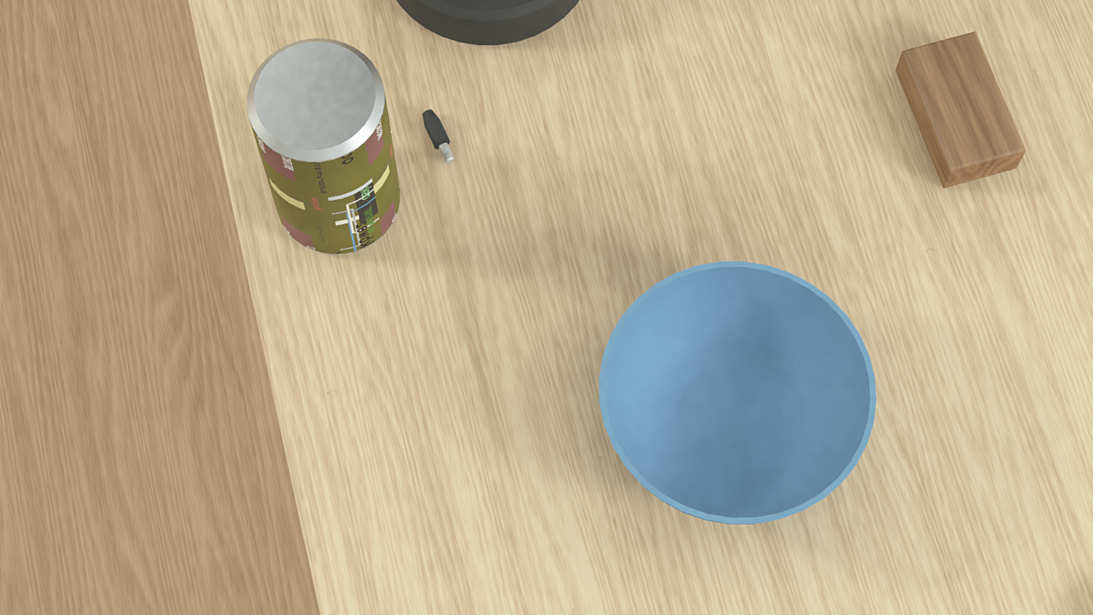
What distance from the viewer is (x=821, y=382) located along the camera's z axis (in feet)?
3.33

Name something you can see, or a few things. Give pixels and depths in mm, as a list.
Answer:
- block (959, 109): 1061 mm
- bowl (737, 392): 1026 mm

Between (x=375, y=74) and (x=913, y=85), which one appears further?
(x=913, y=85)

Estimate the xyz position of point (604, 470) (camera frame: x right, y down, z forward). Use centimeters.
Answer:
(2.9, 8.2, 101.5)

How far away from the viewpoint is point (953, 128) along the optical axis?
1.06 metres

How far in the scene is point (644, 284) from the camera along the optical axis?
105.2 centimetres

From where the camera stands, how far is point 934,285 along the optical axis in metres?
1.05

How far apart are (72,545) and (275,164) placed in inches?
42.36

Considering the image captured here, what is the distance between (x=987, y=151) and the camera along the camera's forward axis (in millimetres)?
1052

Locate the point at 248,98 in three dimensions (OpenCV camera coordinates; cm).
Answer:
(-14.2, -10.0, 95.8)

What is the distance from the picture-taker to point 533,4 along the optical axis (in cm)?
107.4

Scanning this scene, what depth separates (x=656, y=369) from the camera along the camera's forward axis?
102.3 cm

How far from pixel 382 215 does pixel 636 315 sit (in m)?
0.14

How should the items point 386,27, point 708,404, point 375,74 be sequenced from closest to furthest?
point 375,74 < point 708,404 < point 386,27

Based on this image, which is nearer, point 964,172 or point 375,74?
point 375,74

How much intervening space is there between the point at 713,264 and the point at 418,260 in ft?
0.52

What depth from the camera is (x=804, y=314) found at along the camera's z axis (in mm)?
1014

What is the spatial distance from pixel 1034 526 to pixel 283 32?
0.48 meters
